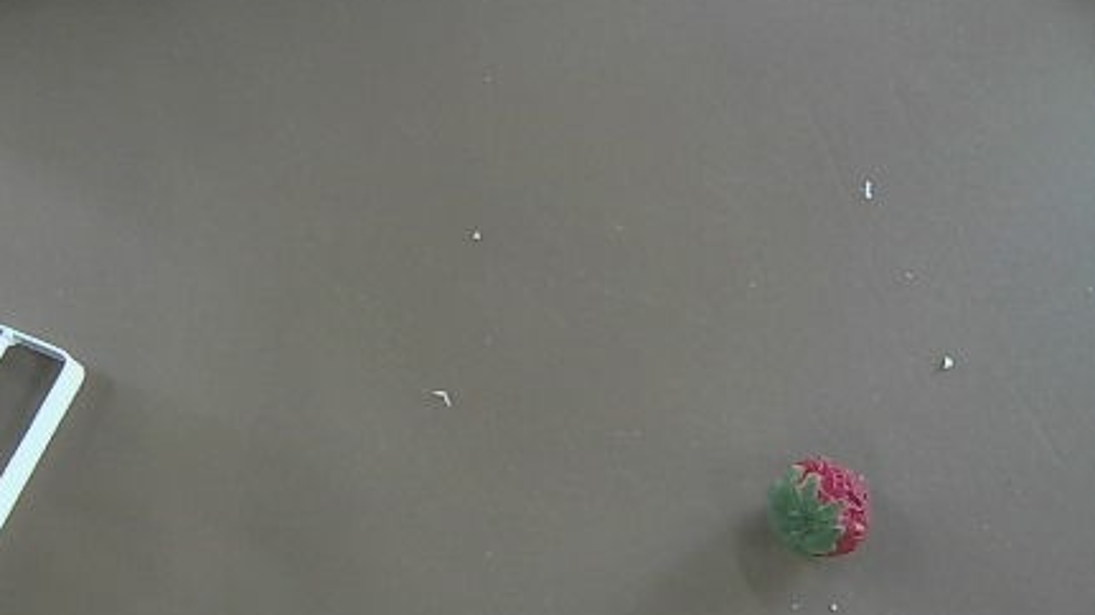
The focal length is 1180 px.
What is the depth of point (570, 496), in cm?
40.2
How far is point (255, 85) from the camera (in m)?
0.464
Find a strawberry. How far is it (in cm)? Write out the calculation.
Pixel: (819, 499)
Edge pixels: (819, 458), (819, 555)
Span in the image = 555 - 458 = 97 px
Actual span ≈ 3.0 cm
Distance = focal length · actual span / span in the image = 1180 · 3.0 / 97 = 36.5 cm
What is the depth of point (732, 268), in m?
0.431
